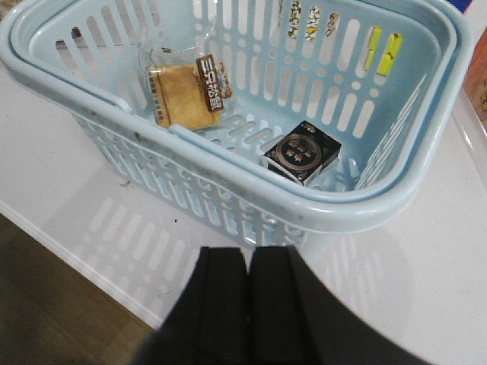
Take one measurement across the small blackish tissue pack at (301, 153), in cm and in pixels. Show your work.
Actual size ≈ 5.5 cm
Edge pixels: (286, 135), (317, 172)
Size in pixels = √((317 - 286)² + (172 - 135)²) = 48 px
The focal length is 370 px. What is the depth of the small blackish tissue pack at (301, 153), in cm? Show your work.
Distance from the camera = focal length · actual size / size in pixels = 370 · 5.5 / 48 = 42.4 cm
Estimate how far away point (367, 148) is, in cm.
41.3
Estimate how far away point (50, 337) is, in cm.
105.7
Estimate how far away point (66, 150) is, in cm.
44.9
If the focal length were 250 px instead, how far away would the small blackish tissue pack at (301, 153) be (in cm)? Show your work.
Distance from the camera = focal length · actual size / size in pixels = 250 · 5.5 / 48 = 28.6 cm
